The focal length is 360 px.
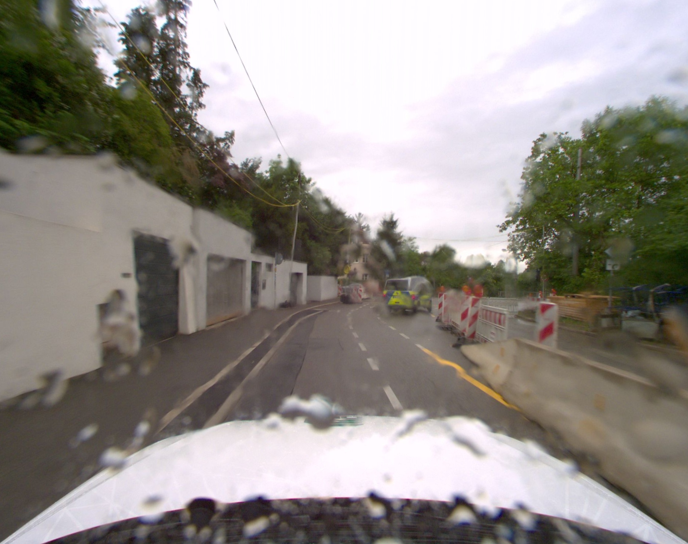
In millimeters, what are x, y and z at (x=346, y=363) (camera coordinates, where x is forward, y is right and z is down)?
(6928, 43, 1771)

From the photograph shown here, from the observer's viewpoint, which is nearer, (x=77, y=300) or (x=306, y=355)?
(x=77, y=300)

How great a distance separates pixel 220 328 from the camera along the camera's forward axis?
1090cm

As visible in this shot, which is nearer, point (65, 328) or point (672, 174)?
point (65, 328)

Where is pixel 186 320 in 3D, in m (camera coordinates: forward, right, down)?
(9.32, -4.23, 1.28)

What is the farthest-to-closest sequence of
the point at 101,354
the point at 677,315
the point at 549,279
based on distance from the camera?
the point at 549,279 → the point at 677,315 → the point at 101,354

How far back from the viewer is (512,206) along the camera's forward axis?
1162 inches

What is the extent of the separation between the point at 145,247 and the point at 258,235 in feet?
44.5

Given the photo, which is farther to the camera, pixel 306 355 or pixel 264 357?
pixel 306 355

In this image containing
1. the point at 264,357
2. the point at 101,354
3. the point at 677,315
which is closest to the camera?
the point at 101,354

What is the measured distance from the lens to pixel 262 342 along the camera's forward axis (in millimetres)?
8920

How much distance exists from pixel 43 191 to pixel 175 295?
3.86m

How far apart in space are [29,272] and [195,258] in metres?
5.70

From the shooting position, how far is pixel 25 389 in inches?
161

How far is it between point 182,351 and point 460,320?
24.2ft

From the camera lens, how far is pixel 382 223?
55.3 m

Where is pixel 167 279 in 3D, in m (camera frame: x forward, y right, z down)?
(8.71, -4.43, 0.20)

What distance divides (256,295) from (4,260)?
12.8 meters

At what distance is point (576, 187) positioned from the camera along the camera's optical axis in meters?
19.9

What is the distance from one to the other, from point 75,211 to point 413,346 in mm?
7480

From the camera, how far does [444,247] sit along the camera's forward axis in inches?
2954

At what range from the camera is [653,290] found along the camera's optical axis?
1204cm

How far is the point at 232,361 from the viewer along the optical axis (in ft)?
21.4
